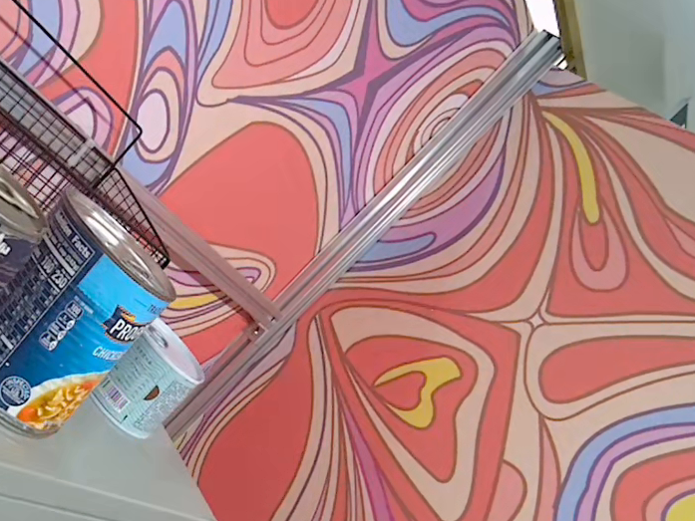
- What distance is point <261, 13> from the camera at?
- 768 mm.
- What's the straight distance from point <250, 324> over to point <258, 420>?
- 138 mm.
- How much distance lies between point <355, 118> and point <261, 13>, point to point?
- 214 mm.
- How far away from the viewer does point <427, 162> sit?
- 1053 mm.
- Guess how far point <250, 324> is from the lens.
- 1018 mm.
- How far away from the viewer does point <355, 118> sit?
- 941 mm.
